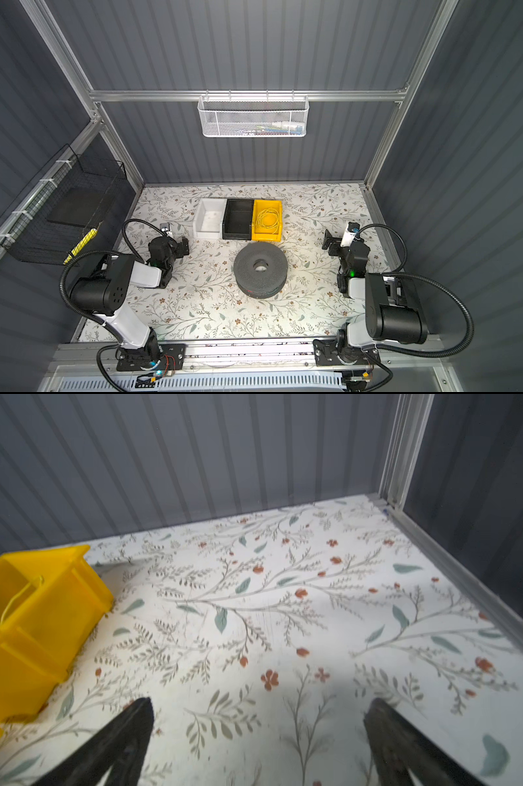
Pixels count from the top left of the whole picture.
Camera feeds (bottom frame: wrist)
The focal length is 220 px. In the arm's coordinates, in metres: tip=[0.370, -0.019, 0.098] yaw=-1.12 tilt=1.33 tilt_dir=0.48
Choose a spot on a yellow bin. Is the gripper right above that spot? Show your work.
Yellow bin: pixel (34, 624)
Going straight down, the gripper lands at: (273, 767)
Error right in the image ≈ -0.206 m
Error up in the image ≈ 0.092 m
Image right, in the arm's axes = (cos(yaw), sin(yaw)) = (cos(-1.12), sin(-1.12)) = (0.436, -0.900)
Image up, in the arm's axes = (-sin(yaw), cos(yaw)) = (0.900, 0.436)
Move = error right · image right + error up · image up = -0.206 · (0.436, -0.900) + 0.092 · (0.900, 0.436) = (-0.007, 0.226) m
New position = tip + move = (0.370, -0.019) + (-0.007, 0.226) = (0.363, 0.207) m
Distance to move = √((-0.007)² + 0.226²) = 0.226 m
Lined up (within 0.02 m)? 0.226 ≥ 0.02, so no
